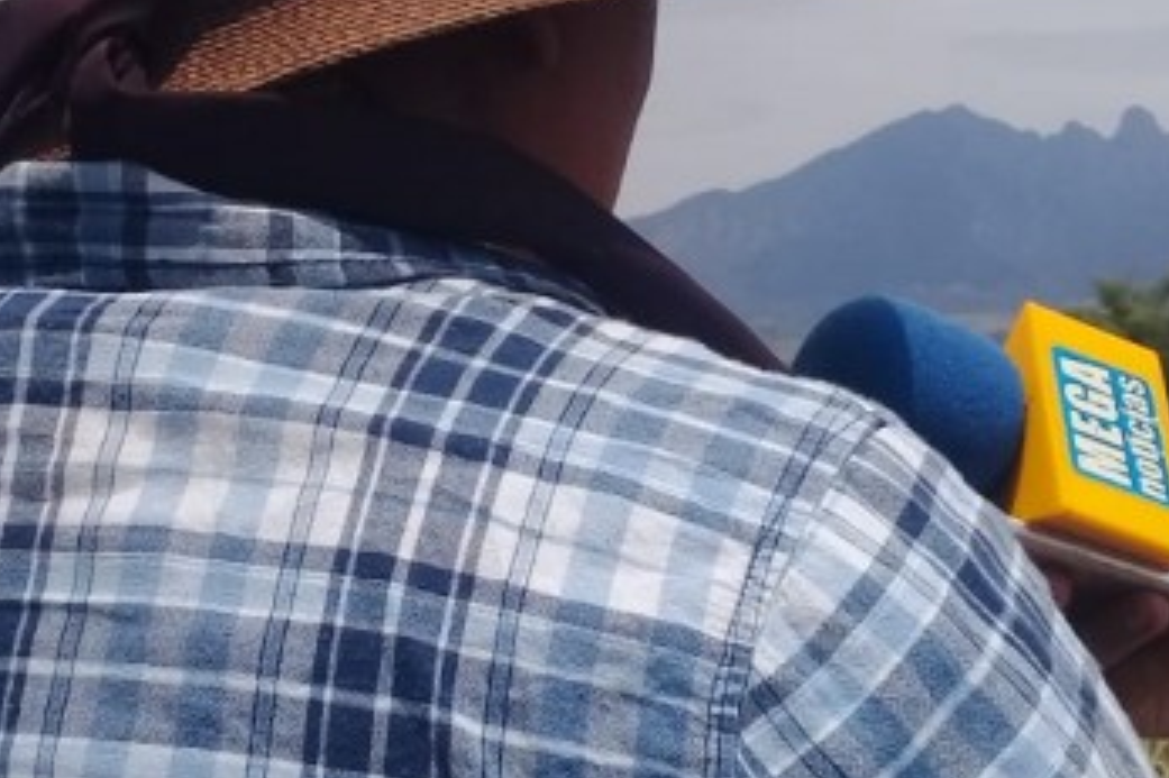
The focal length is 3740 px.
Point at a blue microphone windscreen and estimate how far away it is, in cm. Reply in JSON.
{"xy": [928, 382], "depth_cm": 128.3}
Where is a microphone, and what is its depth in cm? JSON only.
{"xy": [1069, 456], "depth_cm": 129.0}
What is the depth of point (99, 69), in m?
1.137
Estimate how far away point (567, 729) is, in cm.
102.5
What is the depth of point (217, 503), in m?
1.061
